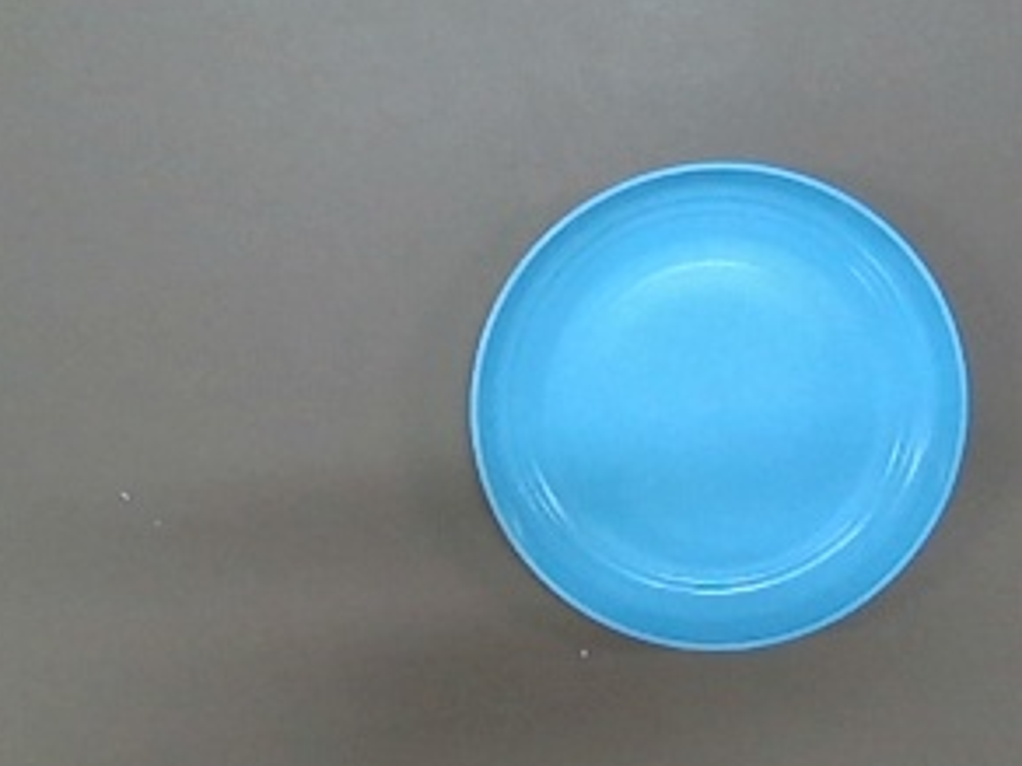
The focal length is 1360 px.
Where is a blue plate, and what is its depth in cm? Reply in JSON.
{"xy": [719, 369], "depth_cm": 55.7}
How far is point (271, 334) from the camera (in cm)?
56.0
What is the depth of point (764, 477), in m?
0.563
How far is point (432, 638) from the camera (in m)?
0.578
